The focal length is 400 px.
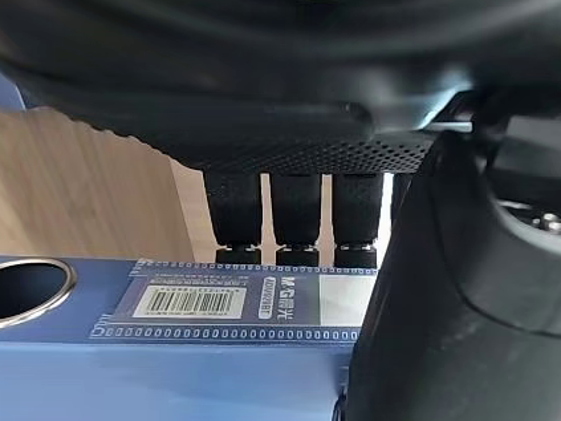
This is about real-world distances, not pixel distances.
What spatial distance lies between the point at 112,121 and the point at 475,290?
2.37 inches

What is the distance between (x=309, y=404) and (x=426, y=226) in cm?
7.2

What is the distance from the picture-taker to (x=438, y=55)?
51 millimetres

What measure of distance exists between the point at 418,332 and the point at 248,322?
0.056 meters

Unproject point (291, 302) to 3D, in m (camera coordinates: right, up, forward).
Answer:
(0.003, -0.026, 0.112)

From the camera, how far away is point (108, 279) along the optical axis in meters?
0.123

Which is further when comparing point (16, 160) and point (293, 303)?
point (16, 160)

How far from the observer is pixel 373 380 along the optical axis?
0.073 metres

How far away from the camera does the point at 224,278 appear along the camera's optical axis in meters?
0.122

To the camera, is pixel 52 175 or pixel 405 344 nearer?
pixel 405 344

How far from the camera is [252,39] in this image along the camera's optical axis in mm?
52

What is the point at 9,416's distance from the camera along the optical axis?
0.130 m

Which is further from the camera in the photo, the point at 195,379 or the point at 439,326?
the point at 195,379

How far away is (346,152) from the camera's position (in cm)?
9.6

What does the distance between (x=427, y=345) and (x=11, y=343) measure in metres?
0.109

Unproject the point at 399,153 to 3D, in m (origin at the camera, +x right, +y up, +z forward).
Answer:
(0.028, 0.013, 0.094)

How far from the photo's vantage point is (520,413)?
58mm
